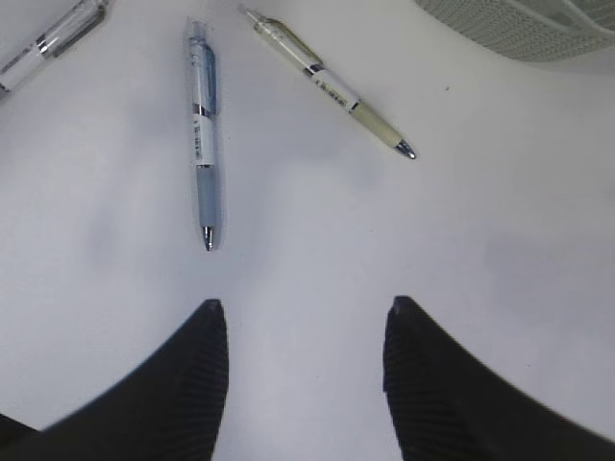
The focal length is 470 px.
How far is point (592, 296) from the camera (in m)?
0.338
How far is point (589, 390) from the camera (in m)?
0.336
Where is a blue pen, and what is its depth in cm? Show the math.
Pixel: (202, 55)
Edges: (200, 22), (211, 250)
Apparent span = √((211 - 200)² + (250 - 22)²) = 228 px
Actual span ≈ 15.2 cm
Distance from the camera = focal length × actual span / apparent span = 470 × 15.2 / 228 = 31.3 cm
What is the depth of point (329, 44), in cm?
32.4
